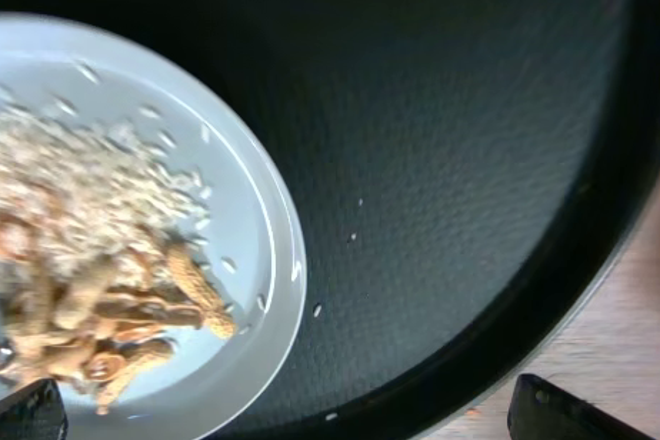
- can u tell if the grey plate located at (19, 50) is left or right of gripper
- left
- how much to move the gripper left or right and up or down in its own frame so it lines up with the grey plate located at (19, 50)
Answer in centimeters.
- 8.9 cm left, then 6.1 cm up
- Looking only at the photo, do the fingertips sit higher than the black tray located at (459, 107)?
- no
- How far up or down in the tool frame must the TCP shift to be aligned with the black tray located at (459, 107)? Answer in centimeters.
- 3.8 cm up
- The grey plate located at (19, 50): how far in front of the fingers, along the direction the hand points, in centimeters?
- roughly 9.2 cm
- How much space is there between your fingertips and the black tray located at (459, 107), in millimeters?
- roughly 138 mm
